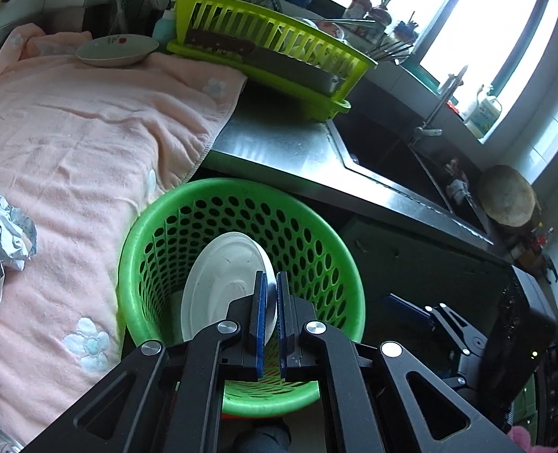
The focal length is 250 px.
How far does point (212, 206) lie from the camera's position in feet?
1.006

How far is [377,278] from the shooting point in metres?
0.539

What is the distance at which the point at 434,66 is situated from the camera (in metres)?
0.709

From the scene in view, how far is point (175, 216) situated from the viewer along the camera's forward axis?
0.858ft

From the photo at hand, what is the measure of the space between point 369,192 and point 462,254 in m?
0.416

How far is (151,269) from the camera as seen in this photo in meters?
0.253

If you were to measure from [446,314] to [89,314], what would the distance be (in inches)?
11.93

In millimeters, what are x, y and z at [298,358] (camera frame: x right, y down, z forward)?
(6, 42, 70)

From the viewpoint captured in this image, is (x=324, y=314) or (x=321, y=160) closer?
(x=324, y=314)

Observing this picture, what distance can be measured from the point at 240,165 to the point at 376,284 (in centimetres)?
44.5

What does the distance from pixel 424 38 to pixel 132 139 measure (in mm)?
1021

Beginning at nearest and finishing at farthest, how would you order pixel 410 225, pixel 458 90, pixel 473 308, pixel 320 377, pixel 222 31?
1. pixel 320 377
2. pixel 222 31
3. pixel 410 225
4. pixel 458 90
5. pixel 473 308

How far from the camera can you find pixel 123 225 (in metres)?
0.178

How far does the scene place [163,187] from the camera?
254 mm

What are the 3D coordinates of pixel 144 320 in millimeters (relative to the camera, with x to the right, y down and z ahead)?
(-110, 78, 169)

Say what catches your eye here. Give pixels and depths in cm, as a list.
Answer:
- yellow-green dish rack (270, 56): 35.3 cm
- sink (389, 159): 81.5 cm
- pink towel (71, 131): 18.6 cm
- white plastic cup lid (222, 282): 16.1 cm
- green perforated trash basket (175, 223): 26.8 cm
- plate (117, 49): 33.2 cm

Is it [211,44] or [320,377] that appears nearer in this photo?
[320,377]

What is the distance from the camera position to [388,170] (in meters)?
0.800
